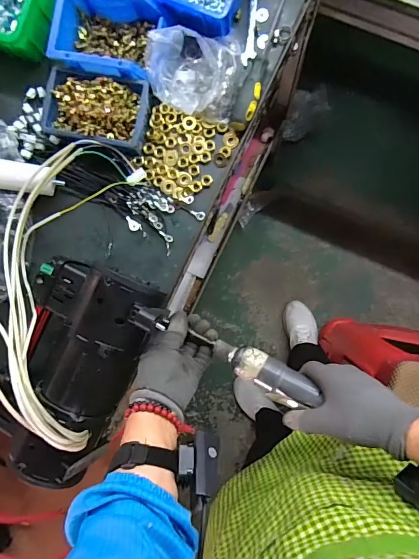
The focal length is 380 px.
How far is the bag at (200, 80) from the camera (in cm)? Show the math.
Endpoints: (145, 69), (243, 69)
Actual size ~ 13.6 cm
Size in the image = 243 - 145 = 98 px
Depth = focal length * actual size / size in the image = 380 * 13.6 / 98 = 52.7 cm
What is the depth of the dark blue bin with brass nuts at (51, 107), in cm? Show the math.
Endpoints: (43, 101), (148, 119)
Actual size ~ 15.2 cm
Size in the image = sqrt((148 - 43)**2 + (119 - 101)**2) = 107 px
Depth = focal length * actual size / size in the image = 380 * 15.2 / 107 = 54.0 cm
